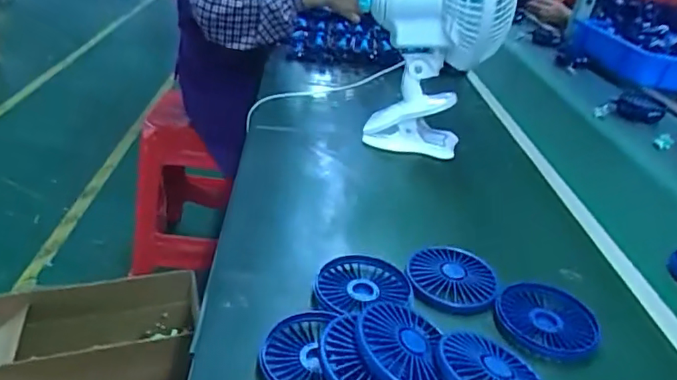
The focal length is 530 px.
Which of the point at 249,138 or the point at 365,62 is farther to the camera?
the point at 365,62

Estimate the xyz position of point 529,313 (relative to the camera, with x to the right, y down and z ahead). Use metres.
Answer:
(0.172, 0.112, 0.480)

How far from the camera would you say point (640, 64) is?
134.2cm

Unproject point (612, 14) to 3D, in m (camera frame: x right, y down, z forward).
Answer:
(0.804, -0.513, 1.556)

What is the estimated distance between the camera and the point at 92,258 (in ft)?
4.984

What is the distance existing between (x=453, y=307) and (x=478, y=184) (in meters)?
0.349

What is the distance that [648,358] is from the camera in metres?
0.452

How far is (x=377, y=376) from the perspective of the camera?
1.236ft

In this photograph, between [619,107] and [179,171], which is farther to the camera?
[179,171]

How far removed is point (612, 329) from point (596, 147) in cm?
72.2

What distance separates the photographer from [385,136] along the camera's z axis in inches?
31.09

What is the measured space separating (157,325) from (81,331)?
156mm

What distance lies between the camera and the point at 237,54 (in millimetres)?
1054

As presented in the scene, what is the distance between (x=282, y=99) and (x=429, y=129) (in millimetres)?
233

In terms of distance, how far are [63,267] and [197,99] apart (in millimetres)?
647

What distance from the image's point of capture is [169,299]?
1.191m

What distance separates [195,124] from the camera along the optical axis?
1335 mm

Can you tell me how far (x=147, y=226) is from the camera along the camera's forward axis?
1.388m

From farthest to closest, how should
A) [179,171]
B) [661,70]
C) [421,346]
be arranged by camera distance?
[179,171]
[661,70]
[421,346]

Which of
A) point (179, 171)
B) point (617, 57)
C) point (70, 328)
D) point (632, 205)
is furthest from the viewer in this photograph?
point (179, 171)

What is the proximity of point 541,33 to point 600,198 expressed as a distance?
789mm

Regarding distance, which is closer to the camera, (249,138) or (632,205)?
(249,138)

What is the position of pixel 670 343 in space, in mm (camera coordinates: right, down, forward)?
(298, 138, 477)
